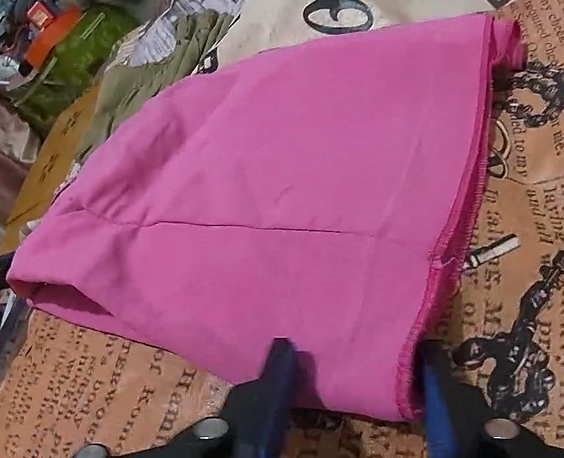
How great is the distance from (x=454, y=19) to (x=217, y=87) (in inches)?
5.95

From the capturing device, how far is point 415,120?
0.167 meters

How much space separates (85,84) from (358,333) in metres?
1.741

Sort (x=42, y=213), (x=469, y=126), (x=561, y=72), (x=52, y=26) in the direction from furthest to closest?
(x=52, y=26) > (x=42, y=213) > (x=561, y=72) > (x=469, y=126)

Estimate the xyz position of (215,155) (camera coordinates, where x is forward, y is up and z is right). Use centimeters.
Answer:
(20.0, 3.7, -3.4)

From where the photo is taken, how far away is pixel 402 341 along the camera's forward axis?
0.339 ft

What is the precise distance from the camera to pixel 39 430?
0.148 m

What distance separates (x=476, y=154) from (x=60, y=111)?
1.930m

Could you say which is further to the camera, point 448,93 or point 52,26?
point 52,26

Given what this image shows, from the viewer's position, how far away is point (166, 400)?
136 millimetres

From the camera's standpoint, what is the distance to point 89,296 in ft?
0.547

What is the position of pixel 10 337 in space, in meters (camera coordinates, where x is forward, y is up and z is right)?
(0.251, -0.076, -0.211)

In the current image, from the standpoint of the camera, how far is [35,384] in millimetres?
170

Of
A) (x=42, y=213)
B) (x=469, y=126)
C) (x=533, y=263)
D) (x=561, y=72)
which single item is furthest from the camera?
(x=42, y=213)

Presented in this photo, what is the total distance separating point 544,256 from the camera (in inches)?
5.29

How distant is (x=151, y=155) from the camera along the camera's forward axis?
218mm

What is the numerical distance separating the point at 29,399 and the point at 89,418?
0.187 feet

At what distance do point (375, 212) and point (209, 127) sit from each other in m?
0.119

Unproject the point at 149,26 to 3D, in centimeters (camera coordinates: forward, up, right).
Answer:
(71.5, 40.3, -27.8)

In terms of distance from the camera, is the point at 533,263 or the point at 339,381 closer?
the point at 339,381

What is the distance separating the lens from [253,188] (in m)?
0.173

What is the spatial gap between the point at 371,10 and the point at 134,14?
5.848 feet

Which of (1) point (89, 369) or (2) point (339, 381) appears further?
(1) point (89, 369)
